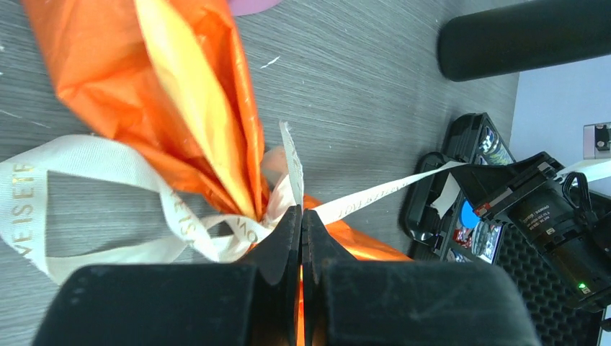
> Measure the point at (527, 72) to the point at (325, 239), straight line. I need it in cm.
The point at (527, 72) and the point at (325, 239) are 84.0cm apart.
> By what amount is the point at (138, 131) deeper than the point at (325, 239) in cm?
The point at (138, 131) is farther from the camera than the point at (325, 239) by 11.4cm.
> Which one's further back, the point at (527, 72) or the point at (246, 68)?
In this photo, of the point at (527, 72) and the point at (246, 68), the more distant one is the point at (527, 72).
